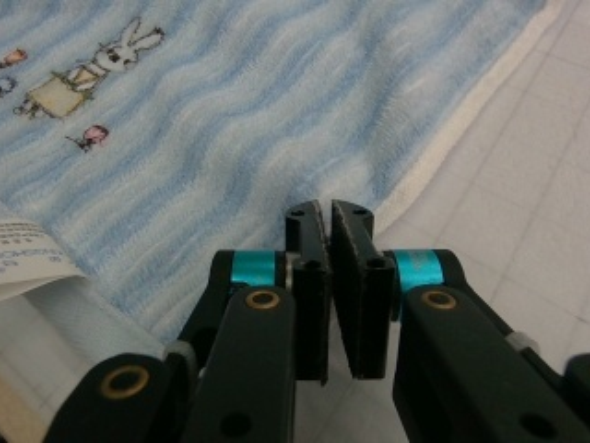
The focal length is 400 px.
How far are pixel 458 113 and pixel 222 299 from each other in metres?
0.109

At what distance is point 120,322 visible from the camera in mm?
106

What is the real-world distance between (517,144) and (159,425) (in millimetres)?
133

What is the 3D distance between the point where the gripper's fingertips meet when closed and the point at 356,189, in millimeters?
24

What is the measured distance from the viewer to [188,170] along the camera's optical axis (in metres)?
0.129

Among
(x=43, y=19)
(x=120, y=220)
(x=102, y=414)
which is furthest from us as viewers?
(x=43, y=19)

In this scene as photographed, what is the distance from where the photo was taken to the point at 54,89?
0.491 ft

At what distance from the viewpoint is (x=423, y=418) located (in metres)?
0.062

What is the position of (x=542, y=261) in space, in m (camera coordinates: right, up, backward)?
(0.068, -0.011, -0.112)

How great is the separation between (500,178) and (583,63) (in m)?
0.066

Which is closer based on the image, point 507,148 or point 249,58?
point 507,148

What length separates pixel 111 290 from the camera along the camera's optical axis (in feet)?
0.360

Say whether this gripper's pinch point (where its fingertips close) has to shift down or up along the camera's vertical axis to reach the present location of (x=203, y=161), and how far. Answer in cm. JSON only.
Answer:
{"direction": "up", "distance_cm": 2.6}

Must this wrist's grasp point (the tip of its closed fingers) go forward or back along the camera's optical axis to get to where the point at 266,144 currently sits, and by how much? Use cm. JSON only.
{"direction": "forward", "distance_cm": 2.1}

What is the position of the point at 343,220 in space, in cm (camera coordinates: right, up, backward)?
(1.1, 0.0, -8.9)

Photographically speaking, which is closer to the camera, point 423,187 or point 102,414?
point 102,414

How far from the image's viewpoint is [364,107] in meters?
0.141

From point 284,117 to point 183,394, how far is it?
10.4 cm

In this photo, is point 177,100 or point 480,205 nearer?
point 480,205

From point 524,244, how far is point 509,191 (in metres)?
0.018

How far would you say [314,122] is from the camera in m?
0.138

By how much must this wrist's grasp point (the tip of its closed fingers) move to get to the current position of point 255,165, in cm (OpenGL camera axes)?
(-1.8, 2.5, -1.7)

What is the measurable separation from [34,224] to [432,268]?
11.5 centimetres

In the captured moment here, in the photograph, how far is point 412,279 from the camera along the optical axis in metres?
0.075

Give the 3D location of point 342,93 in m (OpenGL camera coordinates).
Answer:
(0.017, 0.046, -0.145)

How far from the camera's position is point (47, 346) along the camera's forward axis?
0.103 meters

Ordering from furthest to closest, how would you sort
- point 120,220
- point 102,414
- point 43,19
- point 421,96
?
point 43,19 > point 421,96 > point 120,220 > point 102,414
